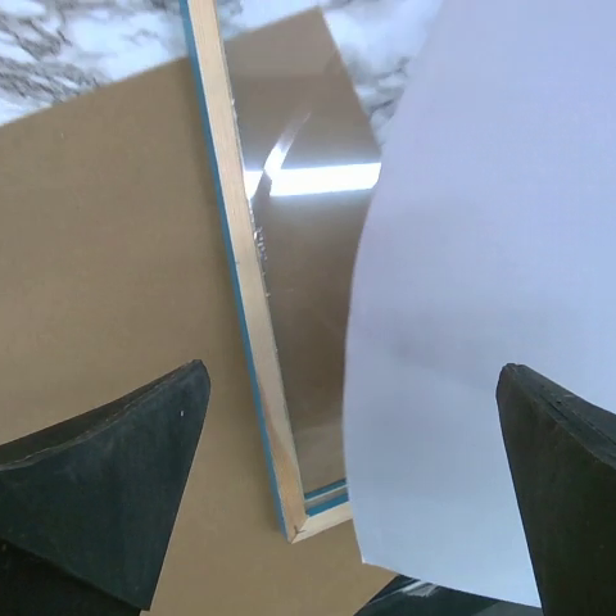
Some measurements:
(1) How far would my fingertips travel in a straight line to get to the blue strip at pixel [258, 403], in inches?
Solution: 8.2 inches.
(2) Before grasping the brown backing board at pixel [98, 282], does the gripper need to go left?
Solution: Yep.
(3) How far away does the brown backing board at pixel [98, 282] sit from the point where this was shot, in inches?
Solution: 11.3 inches.
